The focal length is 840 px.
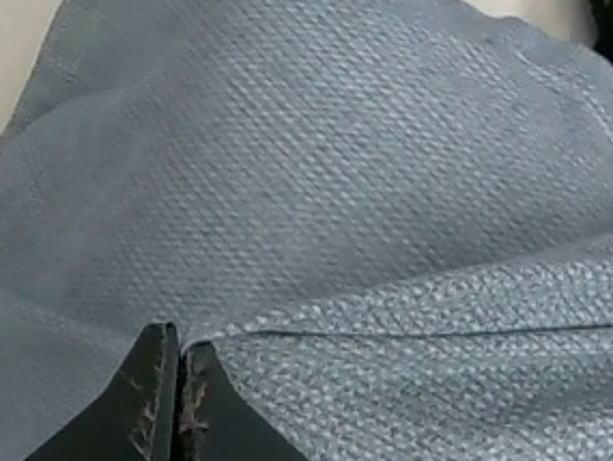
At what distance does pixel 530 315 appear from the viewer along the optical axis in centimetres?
19.3

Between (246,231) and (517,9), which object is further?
(517,9)

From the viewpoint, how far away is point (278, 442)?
94 mm

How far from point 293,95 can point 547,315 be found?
0.080 m

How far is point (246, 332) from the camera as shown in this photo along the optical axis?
0.560 ft

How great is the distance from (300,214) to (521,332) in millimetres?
57

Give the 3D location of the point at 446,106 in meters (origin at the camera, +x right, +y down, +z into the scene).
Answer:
(0.035, -0.032, 0.226)

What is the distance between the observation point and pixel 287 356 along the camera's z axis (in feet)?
0.566

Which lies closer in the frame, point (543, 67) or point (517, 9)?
point (543, 67)

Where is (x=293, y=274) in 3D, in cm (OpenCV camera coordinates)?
(-0.4, 1.1, 20.4)

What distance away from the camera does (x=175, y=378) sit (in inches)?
4.56

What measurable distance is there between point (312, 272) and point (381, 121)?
4.3 cm

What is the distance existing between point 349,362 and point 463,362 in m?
0.025

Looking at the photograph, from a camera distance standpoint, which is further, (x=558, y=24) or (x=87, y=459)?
(x=558, y=24)

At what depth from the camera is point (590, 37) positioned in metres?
0.485

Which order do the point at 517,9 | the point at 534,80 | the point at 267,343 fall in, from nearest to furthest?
the point at 267,343
the point at 534,80
the point at 517,9

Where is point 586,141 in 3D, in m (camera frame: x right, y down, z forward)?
(0.075, -0.024, 0.244)

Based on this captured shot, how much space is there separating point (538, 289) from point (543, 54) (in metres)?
0.089

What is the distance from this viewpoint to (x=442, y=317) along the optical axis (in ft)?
0.610

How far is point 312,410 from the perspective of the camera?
0.169 metres

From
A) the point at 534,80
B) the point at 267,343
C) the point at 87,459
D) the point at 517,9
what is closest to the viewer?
the point at 87,459

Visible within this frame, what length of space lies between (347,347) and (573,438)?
49 mm

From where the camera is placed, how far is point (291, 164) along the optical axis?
0.211 m
